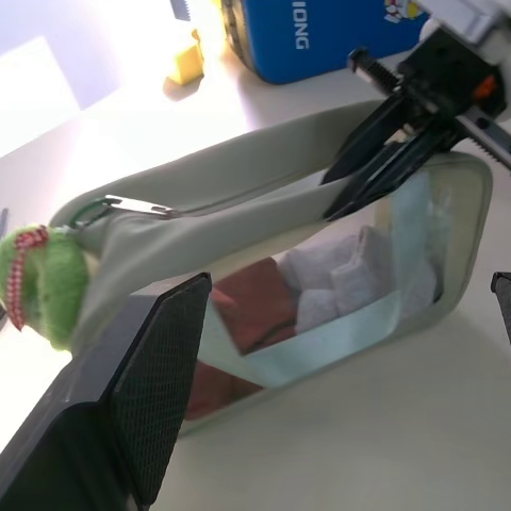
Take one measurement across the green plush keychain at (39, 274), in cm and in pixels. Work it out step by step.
True size ~ 5.0 cm
Opposite edges: (26, 323), (52, 228)
Apparent size = sqrt((52 - 26)**2 + (323 - 228)**2) = 98 px
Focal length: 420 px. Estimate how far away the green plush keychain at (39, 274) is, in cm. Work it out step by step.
Depth = focal length * true size / apparent size = 420 * 5.0 / 98 = 21.4 cm
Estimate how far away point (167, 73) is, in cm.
62.6
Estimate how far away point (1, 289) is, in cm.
20.6
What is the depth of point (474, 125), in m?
0.20
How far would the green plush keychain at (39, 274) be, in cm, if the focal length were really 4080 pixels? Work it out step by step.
Depth = focal length * true size / apparent size = 4080 * 5.0 / 98 = 208.2 cm
